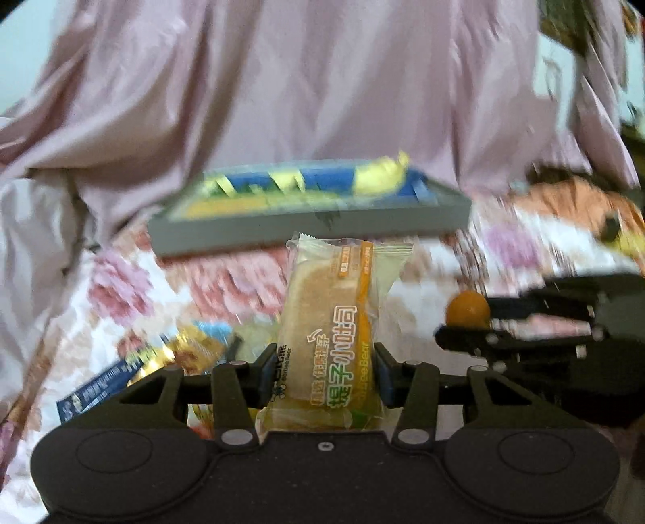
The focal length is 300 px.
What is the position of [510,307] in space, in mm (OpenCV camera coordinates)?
(127, 20, 179)

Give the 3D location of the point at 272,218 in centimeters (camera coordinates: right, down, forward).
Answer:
(-4.9, -5.5, 27.2)

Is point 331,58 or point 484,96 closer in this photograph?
point 331,58

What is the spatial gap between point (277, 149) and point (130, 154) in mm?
286

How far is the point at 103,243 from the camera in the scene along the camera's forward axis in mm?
366

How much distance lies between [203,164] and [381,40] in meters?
0.413

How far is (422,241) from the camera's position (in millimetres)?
327

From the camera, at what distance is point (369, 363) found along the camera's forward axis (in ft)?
0.399

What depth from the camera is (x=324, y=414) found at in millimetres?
113

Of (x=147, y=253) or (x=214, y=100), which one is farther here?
(x=214, y=100)

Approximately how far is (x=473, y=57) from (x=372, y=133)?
0.335 m

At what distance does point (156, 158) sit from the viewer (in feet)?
1.333

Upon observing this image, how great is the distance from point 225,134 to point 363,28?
0.338 m

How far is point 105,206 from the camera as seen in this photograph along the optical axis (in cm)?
34.6

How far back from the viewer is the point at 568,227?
458mm

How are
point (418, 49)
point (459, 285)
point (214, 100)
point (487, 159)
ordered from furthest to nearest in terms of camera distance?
point (487, 159), point (418, 49), point (214, 100), point (459, 285)

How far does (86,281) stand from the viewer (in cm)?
31.9

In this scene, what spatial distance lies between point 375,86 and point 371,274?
0.512m

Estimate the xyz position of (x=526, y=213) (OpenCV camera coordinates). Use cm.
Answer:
(38.8, -12.6, 48.0)

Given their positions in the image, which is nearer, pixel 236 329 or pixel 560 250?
pixel 236 329

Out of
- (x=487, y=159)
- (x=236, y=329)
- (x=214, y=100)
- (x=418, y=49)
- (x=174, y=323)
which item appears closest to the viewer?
(x=236, y=329)

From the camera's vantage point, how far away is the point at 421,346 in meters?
0.282

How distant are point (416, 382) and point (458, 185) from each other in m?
0.699
